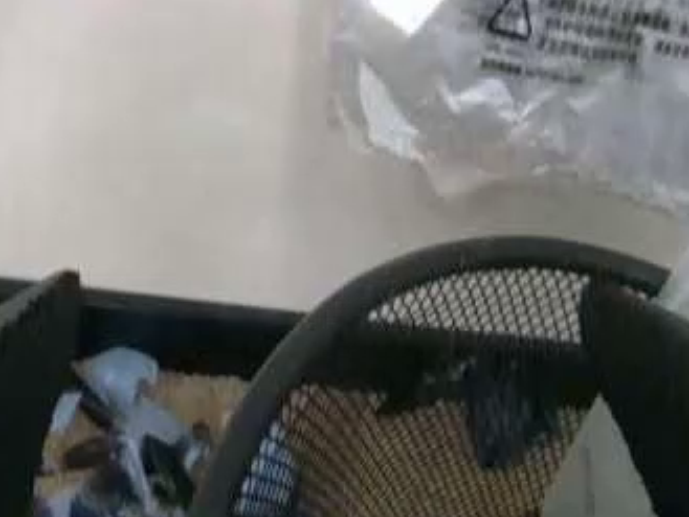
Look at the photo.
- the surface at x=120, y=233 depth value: 0.41 m.
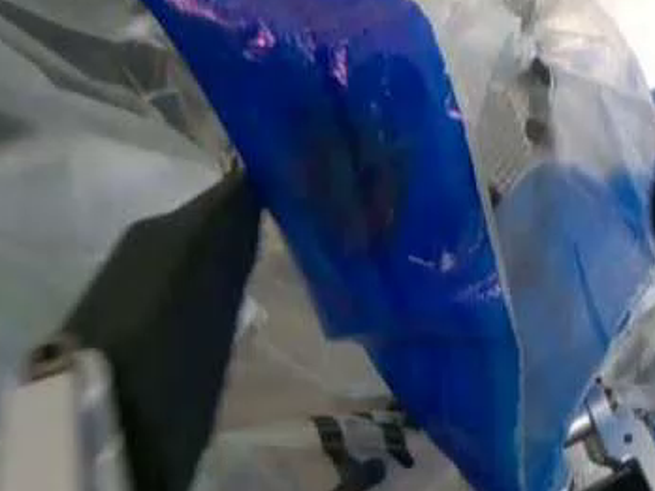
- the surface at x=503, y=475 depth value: 0.14 m.
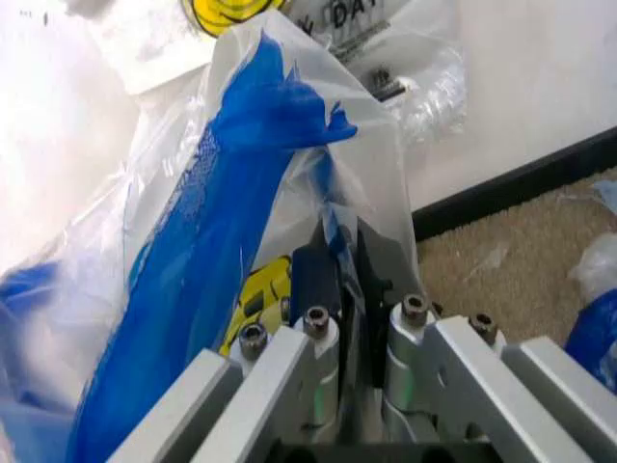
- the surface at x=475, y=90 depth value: 0.37 m.
